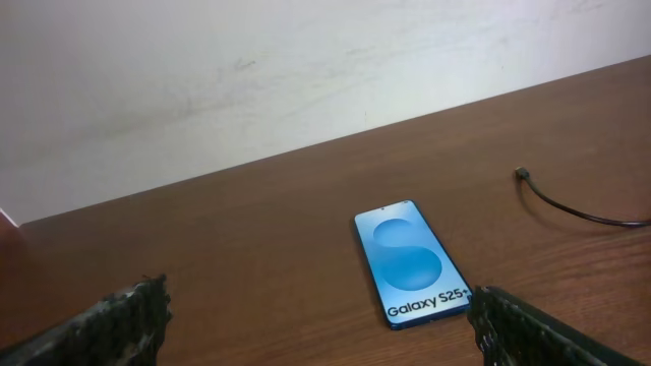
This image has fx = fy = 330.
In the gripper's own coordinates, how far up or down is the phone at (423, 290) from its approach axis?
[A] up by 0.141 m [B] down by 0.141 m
[B]

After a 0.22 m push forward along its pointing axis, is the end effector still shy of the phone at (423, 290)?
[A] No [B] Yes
[A]

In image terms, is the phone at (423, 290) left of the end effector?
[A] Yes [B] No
[B]

